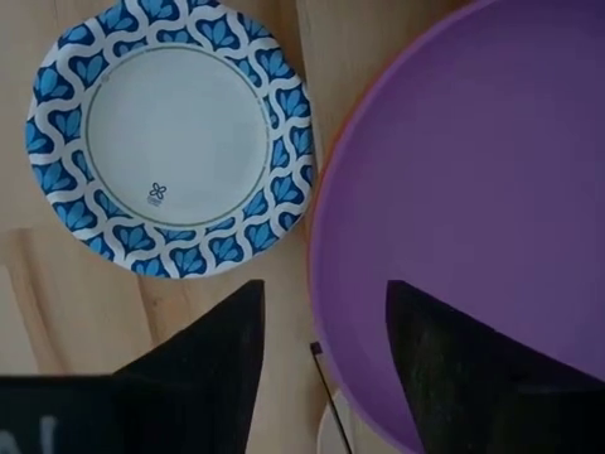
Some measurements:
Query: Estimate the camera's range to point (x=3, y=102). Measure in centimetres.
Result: Roughly 28.2 cm.
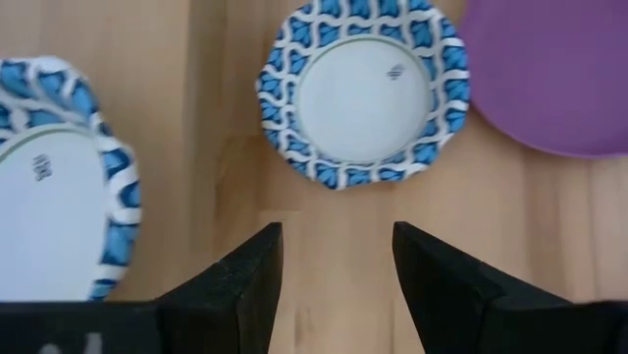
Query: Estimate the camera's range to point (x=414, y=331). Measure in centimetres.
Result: Roughly 28.3 cm.
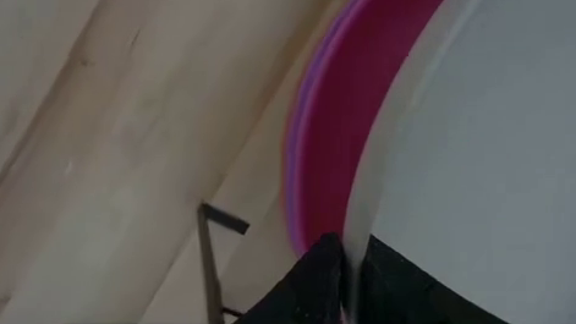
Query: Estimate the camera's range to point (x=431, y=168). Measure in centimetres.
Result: Roughly 10.9 cm.
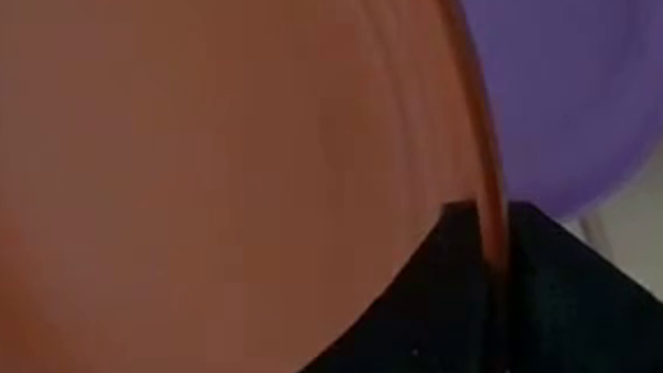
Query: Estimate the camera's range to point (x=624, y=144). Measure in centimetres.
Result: Roughly 25.4 cm.
